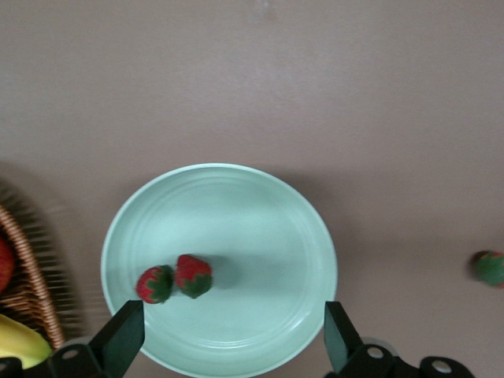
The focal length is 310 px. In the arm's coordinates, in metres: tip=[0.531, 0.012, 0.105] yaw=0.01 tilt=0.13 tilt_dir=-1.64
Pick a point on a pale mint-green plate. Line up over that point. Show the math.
Pale mint-green plate: at (230, 214)
Going straight down, the gripper lands at: (244, 236)
Offset right in the picture ≈ -0.011 m
Offset up in the picture ≈ 0.020 m
Picture right, in the arm's axes = (cos(yaw), sin(yaw)) = (cos(0.01), sin(0.01)) = (1.000, 0.010)
Picture up, in the arm's axes = (-sin(yaw), cos(yaw)) = (-0.010, 1.000)
Move = offset right × picture right + offset up × picture up = -0.011 × (1.000, 0.010) + 0.020 × (-0.010, 1.000) = (-0.011, 0.020) m
Goal = tip + move = (0.531, 0.012) + (-0.011, 0.020) = (0.520, 0.032) m
Distance to move = √((-0.011)² + 0.020²) = 0.023 m
Already lined up (within 0.02 m)? 0.023 ≥ 0.02, so no
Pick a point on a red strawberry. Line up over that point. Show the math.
Red strawberry: at (154, 283)
Going straight down, the gripper lands at: (244, 236)
Offset right in the picture ≈ -0.072 m
Offset up in the picture ≈ -0.030 m
Picture right, in the arm's axes = (cos(yaw), sin(yaw)) = (cos(0.01), sin(0.01)) = (1.000, 0.010)
Picture up, in the arm's axes = (-sin(yaw), cos(yaw)) = (-0.010, 1.000)
Move = offset right × picture right + offset up × picture up = -0.072 × (1.000, 0.010) + (-0.030) × (-0.010, 1.000) = (-0.072, -0.031) m
Goal = tip + move = (0.531, 0.012) + (-0.072, -0.031) = (0.459, -0.019) m
Distance to move = √((-0.072)² + (-0.031)²) = 0.078 m
Already lined up (within 0.02 m)? 0.078 ≥ 0.02, so no
